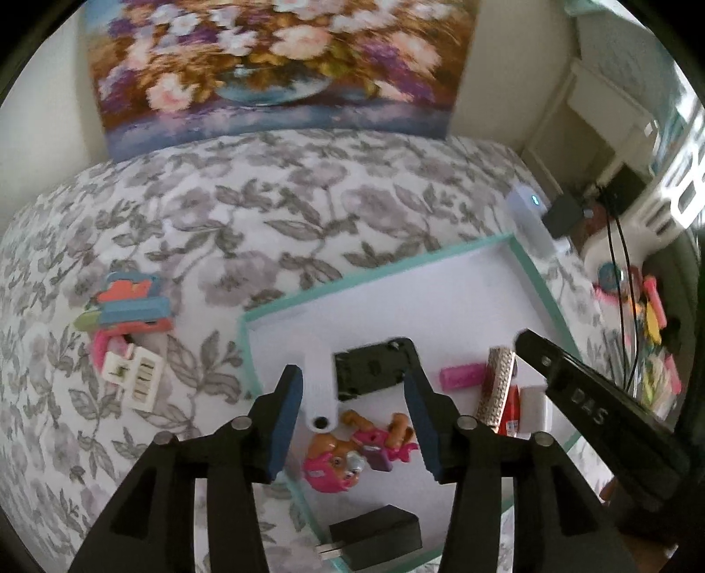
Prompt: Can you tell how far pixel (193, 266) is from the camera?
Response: about 23.1 cm

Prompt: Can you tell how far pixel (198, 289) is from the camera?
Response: about 22.2 cm

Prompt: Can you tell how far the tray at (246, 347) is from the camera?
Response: about 19.2 cm

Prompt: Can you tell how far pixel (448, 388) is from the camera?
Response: about 20.6 cm

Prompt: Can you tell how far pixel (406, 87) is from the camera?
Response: about 30.0 cm

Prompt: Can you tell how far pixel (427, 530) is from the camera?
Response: about 15.6 cm

